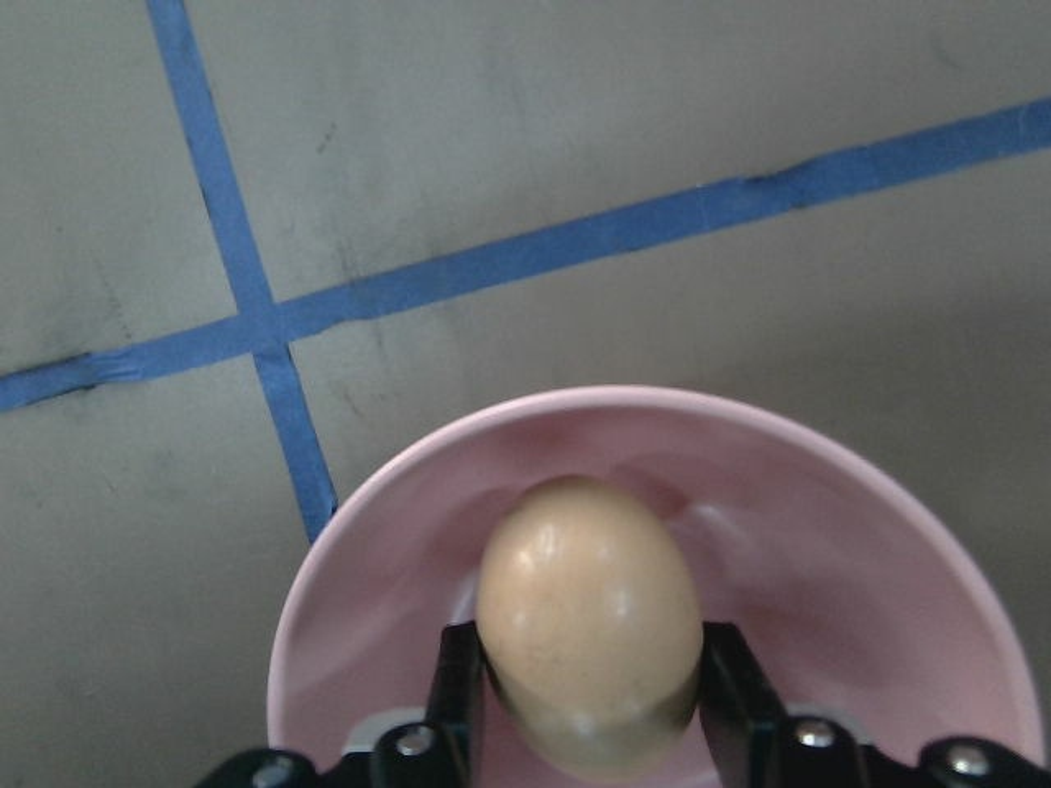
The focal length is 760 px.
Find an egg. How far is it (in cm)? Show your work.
Position in the image: (588, 608)
Edges: (488, 660), (696, 598)
Apparent size = √((696 - 488)² + (660 - 598)²) = 217 px
Actual size ≈ 4.3 cm
Depth = focal length × actual size / apparent size = 760 × 4.3 / 217 = 15.1 cm
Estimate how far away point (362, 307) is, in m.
0.19
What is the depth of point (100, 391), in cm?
20.4
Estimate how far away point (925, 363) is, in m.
0.17
